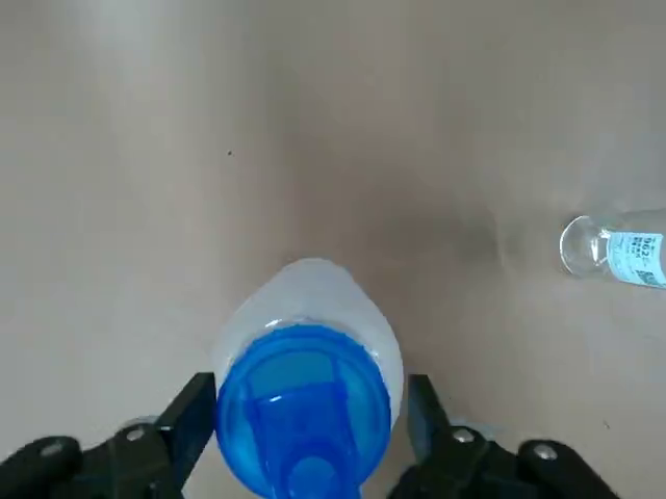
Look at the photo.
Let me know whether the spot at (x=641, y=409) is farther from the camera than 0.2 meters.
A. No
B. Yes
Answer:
B
